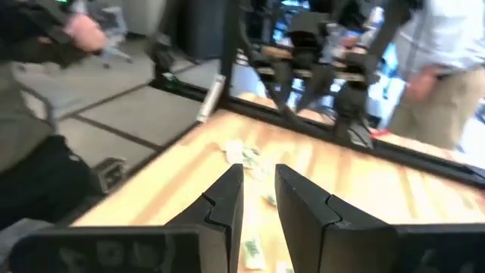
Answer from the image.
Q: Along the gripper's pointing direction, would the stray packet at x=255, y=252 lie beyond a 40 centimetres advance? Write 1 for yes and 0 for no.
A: 0
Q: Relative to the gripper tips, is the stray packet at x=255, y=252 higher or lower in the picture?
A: lower
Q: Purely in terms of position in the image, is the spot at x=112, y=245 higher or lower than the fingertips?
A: lower
